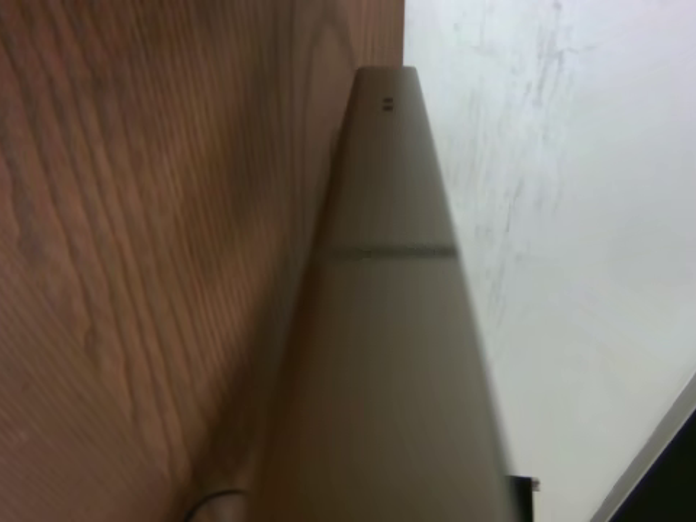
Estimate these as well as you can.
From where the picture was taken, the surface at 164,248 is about 347 mm away.
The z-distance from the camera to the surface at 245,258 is 411 mm.
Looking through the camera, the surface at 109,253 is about 316 mm away.
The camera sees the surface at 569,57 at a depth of 337 mm.
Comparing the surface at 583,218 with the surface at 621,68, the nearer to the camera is the surface at 621,68.
